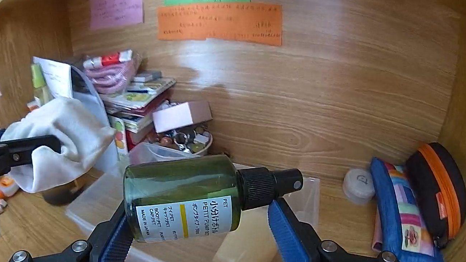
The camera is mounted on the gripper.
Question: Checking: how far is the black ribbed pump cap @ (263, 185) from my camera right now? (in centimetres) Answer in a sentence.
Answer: The distance from the camera to the black ribbed pump cap @ (263, 185) is 10.5 centimetres.

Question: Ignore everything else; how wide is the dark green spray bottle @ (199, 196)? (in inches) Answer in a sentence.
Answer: The width across the dark green spray bottle @ (199, 196) works out to 1.5 inches.

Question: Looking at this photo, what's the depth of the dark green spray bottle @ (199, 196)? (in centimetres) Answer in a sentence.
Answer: The distance between the lens and the dark green spray bottle @ (199, 196) is 9.4 centimetres.

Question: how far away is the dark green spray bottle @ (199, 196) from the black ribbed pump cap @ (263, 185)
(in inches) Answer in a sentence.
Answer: The real-world distance between the black ribbed pump cap @ (263, 185) and the dark green spray bottle @ (199, 196) is approximately 1.3 inches.

